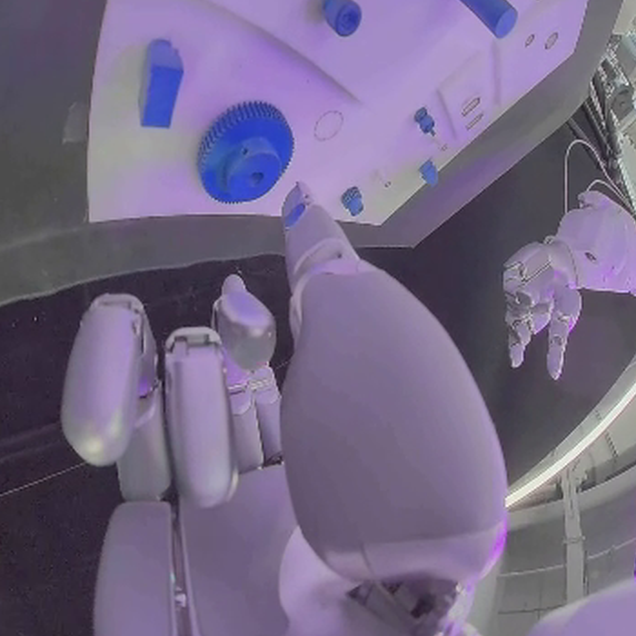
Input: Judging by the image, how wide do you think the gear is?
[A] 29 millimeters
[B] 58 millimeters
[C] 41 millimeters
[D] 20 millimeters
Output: B
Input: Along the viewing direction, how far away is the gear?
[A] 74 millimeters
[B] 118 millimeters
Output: B
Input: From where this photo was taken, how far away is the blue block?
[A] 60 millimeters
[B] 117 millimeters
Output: A
